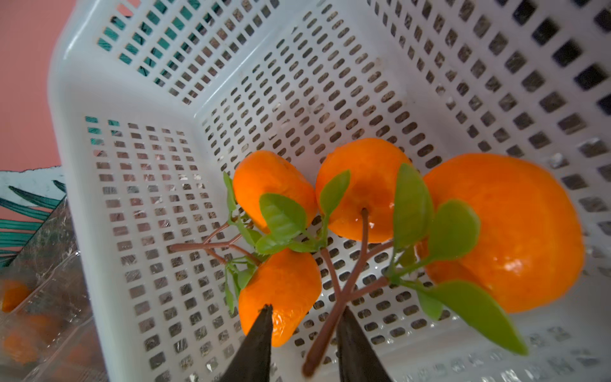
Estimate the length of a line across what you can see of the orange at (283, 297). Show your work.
Actual span ≈ 4.1 cm
Edges: (252, 276), (306, 313)
Span in pixels = sqrt((306 - 252)^2 + (313 - 276)^2) = 65 px
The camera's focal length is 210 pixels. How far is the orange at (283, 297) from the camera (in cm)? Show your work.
Distance = focal length * actual span / span in pixels = 210 * 4.1 / 65 = 13.2 cm
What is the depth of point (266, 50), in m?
0.213
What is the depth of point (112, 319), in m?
0.125
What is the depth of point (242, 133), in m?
0.223
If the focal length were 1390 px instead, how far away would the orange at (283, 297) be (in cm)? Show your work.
Distance = focal length * actual span / span in pixels = 1390 * 4.1 / 65 = 87.7 cm
